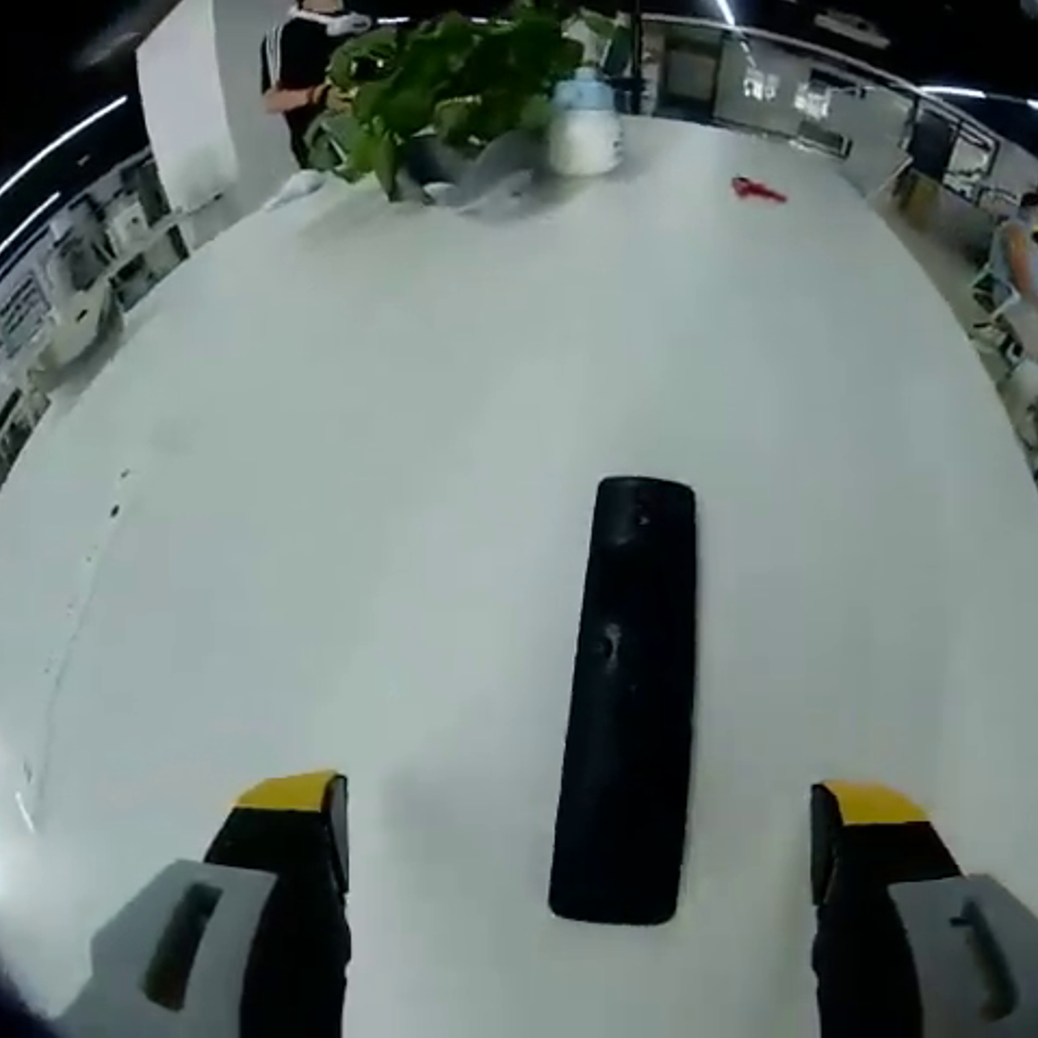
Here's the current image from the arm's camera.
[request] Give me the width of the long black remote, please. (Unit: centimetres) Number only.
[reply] 3.7
